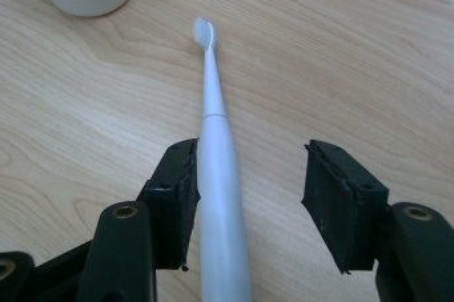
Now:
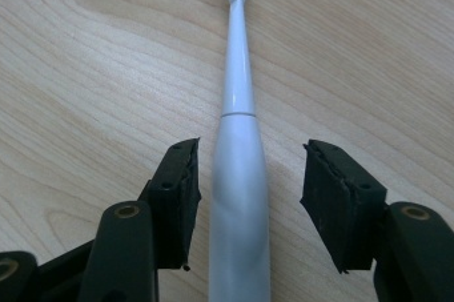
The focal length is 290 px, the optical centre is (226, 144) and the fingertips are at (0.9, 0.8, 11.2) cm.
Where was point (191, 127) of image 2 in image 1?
[183, 134]
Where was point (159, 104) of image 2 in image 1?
[157, 119]
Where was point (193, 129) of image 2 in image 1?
[186, 135]
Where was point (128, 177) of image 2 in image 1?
[137, 172]
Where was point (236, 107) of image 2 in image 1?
[211, 110]
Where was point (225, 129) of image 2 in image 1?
[204, 129]
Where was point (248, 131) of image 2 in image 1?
[221, 130]
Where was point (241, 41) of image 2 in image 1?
[213, 69]
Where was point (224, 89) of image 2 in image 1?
[204, 104]
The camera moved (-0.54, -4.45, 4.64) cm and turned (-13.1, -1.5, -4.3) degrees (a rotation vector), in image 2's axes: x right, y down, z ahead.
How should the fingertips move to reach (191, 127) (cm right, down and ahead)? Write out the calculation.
Match in image 1: (183, 134)
Lens distortion: small
With the camera's turn undone = (183, 134) rotated by (13.1, 1.5, 4.3) degrees = (193, 63)
Disparity in y = 63 - 127 = -64 px
Pixels from centre = 63 - 144 = -81 px
Depth = (focal length * move down - pixels from centre * move ahead) / disparity = (290 * (-4.45) - (-81) * 4.64) / (-64) = (-1290.5 - (-375.84)) / (-64) = -914.66 / (-64) = 14.3 cm
Right of the camera = (x - centre x) * depth / focal length = (191 - 226) * 14.3 / 290 = -1.7 cm
Down from the camera = (y - centre y) * depth / focal length = (127 - 144) * 14.3 / 290 = -0.8 cm
From the fingertips = (right, down, depth) - fingertips = (-1.7, -0.8, 14.3) - (0.9, 0.8, 11.2) = (-2.6, -1.6, 3.1) cm
Would the fingertips close on that exact spot? no
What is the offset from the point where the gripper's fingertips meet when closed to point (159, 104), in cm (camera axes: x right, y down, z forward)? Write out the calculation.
Match in image 1: (157, 119)
Lens distortion: small
With the camera's turn undone = (157, 119) rotated by (13.1, 1.5, 4.3) degrees = (167, 45)
Disparity in y = 45 - 104 = -59 px
Pixels from centre = 45 - 144 = -99 px
Depth = (focal length * move down - pixels from centre * move ahead) / disparity = (290 * (-4.45) - (-99) * 4.64) / (-59) = (-1290.5 - (-459.36)) / (-59) = -831.14 / (-59) = 14.1 cm
Right of the camera = (x - centre x) * depth / focal length = (159 - 226) * 14.1 / 290 = -3.3 cm
Down from the camera = (y - centre y) * depth / focal length = (104 - 144) * 14.1 / 290 = -1.9 cm
From the fingertips = (right, down, depth) - fingertips = (-3.3, -1.9, 14.1) - (0.9, 0.8, 11.2) = (-4.2, -2.7, 2.9) cm
Would the fingertips close on that exact spot? no
